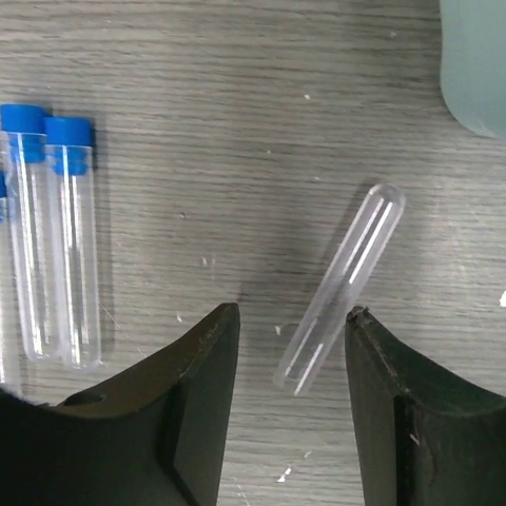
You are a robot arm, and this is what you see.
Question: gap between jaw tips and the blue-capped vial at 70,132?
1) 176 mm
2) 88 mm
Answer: 2) 88 mm

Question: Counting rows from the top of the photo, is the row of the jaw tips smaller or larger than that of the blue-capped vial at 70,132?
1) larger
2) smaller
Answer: 1) larger

